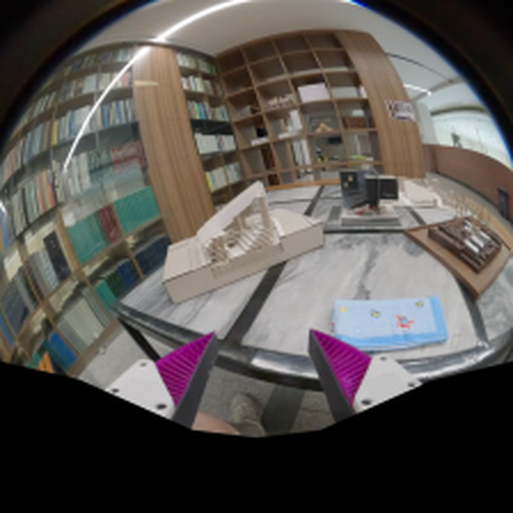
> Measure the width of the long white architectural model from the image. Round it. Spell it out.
twenty-three centimetres
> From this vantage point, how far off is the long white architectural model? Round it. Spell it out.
sixty-five centimetres
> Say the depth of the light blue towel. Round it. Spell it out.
twenty-eight centimetres
